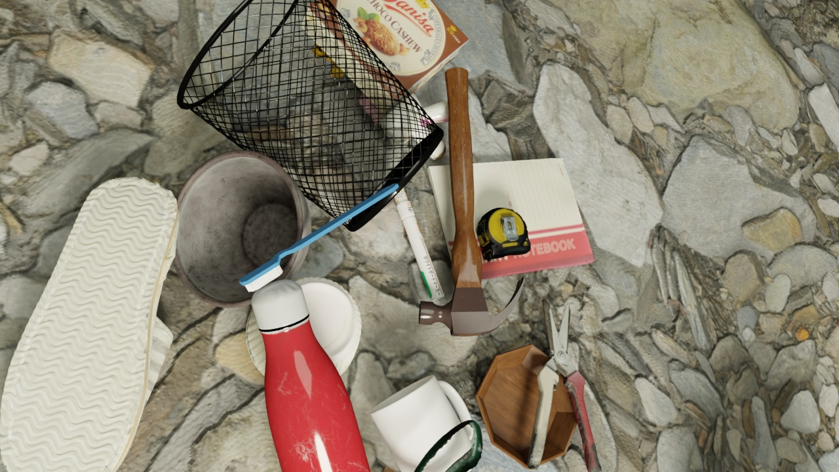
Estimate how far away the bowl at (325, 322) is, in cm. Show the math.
Edges: (245, 326), (361, 326)
Physical size parallel to the image plane ≈ 11.4 cm
Apparent size = 361 − 245 = 116 px
Focal length ≈ 600 px
Distance from the camera = focal length × physical size ÷ apparent size = 600 × 11.4 ÷ 116 = 59.0 cm
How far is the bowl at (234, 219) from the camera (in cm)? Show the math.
Edges: (240, 151), (240, 307)
Physical size parallel to the image plane ≈ 15.0 cm
Apparent size = 307 − 151 = 156 px
Distance from the camera = focal length × physical size ÷ apparent size = 600 × 15.0 ÷ 156 = 57.7 cm
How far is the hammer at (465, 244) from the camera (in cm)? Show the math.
Edges: (462, 68), (433, 324)
Physical size parallel to the image plane ≈ 29.6 cm
Apparent size = √((462 − 433)² + (324 − 68)²) = 258 px
Distance from the camera = focal length × physical size ÷ apparent size = 600 × 29.6 ÷ 258 = 68.8 cm
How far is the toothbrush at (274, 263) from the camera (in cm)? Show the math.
Edges: (245, 288), (397, 183)
Physical size parallel to the image plane ≈ 16.1 cm
Apparent size = √((397 − 245)² + (288 − 183)²) = 185 px
Distance from the camera = focal length × physical size ÷ apparent size = 600 × 16.1 ÷ 185 = 52.2 cm
